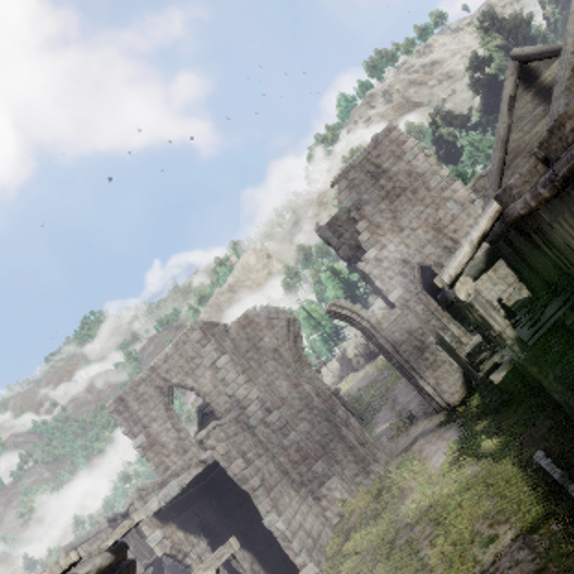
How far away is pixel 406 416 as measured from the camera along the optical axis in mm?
30155

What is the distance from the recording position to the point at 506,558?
12.6 m

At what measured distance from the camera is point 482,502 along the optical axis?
15184 mm

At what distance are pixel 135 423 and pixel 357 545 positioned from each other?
40.4 feet

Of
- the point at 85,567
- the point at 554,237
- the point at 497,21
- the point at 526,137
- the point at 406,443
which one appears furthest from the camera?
the point at 497,21

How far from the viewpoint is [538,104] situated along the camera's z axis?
19.0 meters

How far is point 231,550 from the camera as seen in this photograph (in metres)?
9.51

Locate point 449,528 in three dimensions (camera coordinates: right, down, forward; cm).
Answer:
(421, 620, 1570)

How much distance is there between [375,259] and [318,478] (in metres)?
9.91

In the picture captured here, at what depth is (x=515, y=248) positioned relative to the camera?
54.7 feet

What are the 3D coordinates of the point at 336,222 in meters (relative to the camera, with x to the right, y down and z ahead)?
(2.83, -3.72, 33.07)

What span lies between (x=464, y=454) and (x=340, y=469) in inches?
337

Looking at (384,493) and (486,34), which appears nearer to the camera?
(384,493)

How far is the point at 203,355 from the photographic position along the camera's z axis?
1079 inches

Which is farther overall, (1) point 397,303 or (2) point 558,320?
(1) point 397,303

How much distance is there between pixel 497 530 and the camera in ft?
45.5

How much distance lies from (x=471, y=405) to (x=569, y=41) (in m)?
15.7

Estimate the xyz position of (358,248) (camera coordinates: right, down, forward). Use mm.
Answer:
(4018, -2234, 32692)

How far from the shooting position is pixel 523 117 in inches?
752

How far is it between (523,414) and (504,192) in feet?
27.4

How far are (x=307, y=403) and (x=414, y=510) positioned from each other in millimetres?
8635

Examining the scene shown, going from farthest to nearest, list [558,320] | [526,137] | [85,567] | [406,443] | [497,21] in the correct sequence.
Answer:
[497,21], [406,443], [526,137], [558,320], [85,567]

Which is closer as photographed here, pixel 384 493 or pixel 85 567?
pixel 85 567
